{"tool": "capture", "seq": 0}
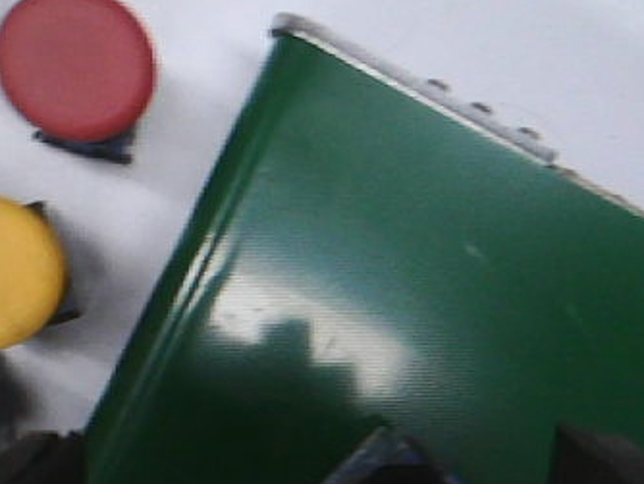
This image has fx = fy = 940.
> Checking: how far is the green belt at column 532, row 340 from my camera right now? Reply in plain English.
Relative to the camera, the green belt at column 532, row 340 sits at a depth of 10.0 inches.
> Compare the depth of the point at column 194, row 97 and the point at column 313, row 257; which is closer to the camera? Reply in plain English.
The nearer to the camera, of the point at column 194, row 97 and the point at column 313, row 257, is the point at column 313, row 257.
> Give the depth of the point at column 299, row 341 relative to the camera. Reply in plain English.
The camera's distance to the point at column 299, row 341 comes out to 9.6 inches.
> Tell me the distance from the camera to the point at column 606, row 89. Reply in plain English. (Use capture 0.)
Seen from the camera, the point at column 606, row 89 lies at a depth of 13.1 inches.
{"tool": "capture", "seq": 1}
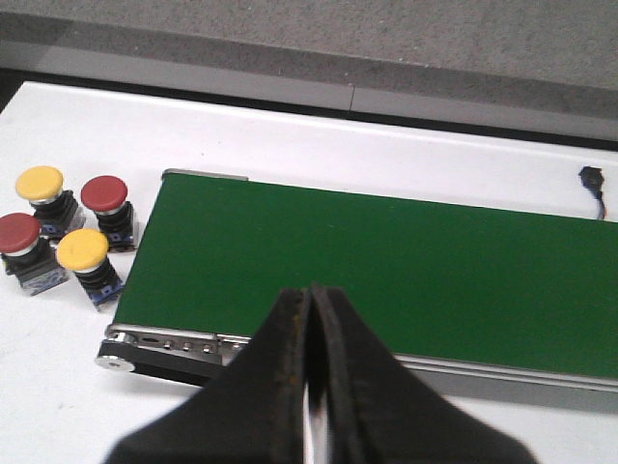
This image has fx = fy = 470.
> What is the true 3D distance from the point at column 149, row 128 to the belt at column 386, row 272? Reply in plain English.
The straight-line distance between the point at column 149, row 128 and the belt at column 386, row 272 is 13.4 inches.
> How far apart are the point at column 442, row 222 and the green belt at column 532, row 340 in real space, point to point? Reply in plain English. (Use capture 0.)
The point at column 442, row 222 and the green belt at column 532, row 340 are 1.6 inches apart.
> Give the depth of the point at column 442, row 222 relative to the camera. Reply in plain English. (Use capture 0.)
The z-distance from the camera to the point at column 442, row 222 is 9.8 inches.
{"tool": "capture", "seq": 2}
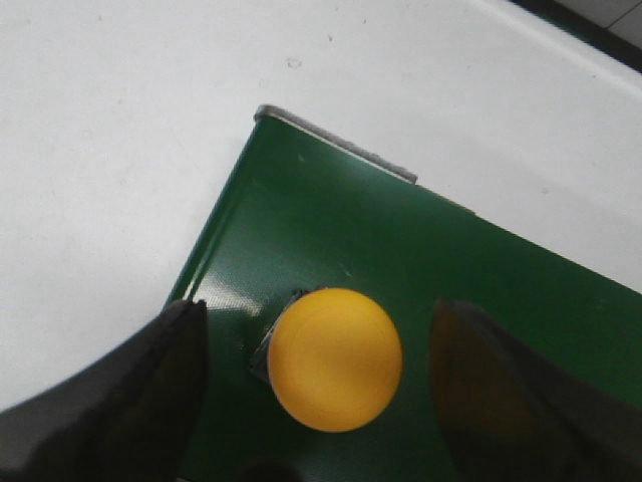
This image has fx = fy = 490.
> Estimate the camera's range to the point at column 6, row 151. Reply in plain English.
The depth of the point at column 6, row 151 is 10.5 inches.
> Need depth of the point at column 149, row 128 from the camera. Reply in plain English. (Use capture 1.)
The distance between the lens and the point at column 149, row 128 is 22.1 inches.
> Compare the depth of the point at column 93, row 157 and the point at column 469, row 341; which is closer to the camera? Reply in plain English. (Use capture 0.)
Comparing the point at column 93, row 157 with the point at column 469, row 341, the nearer to the camera is the point at column 469, row 341.
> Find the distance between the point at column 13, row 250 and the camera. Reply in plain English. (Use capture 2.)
The z-distance from the camera to the point at column 13, row 250 is 10.2 inches.
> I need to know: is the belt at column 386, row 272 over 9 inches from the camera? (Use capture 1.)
yes
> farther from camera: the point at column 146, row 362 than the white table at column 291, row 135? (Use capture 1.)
no
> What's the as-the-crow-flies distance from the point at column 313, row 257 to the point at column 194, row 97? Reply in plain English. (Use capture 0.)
The distance of the point at column 313, row 257 from the point at column 194, row 97 is about 3.6 inches.
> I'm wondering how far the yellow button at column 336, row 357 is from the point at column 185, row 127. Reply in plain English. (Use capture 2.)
In the real scene, the point at column 185, row 127 and the yellow button at column 336, row 357 are separated by 8.0 inches, point to point.
